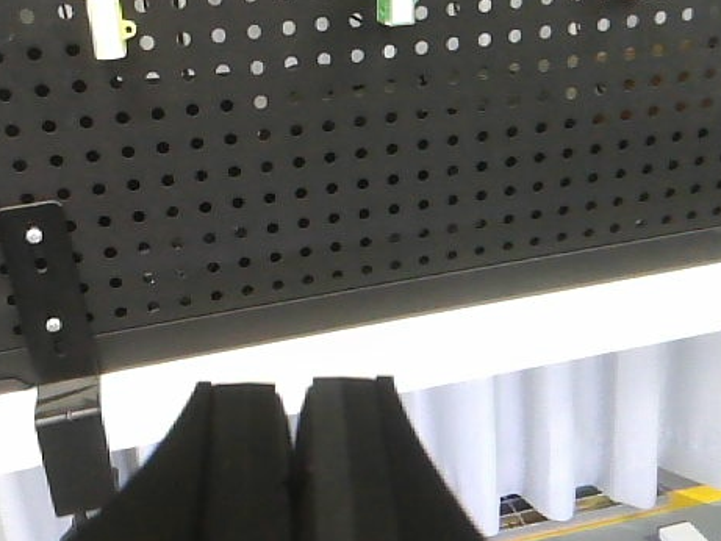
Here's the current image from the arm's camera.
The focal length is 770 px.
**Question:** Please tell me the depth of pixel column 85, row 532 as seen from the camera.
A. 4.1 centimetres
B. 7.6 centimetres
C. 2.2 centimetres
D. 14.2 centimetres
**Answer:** B

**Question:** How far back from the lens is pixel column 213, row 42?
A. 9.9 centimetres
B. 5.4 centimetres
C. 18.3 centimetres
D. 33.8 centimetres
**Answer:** D

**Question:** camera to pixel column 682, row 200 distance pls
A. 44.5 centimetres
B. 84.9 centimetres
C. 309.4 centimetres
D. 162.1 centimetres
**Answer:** A

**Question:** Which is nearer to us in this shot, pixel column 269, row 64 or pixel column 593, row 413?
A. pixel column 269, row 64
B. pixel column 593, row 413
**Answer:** A

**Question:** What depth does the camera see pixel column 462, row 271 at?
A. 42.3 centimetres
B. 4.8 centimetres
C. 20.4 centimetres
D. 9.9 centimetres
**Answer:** A

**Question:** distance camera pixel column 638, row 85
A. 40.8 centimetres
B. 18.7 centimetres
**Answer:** A

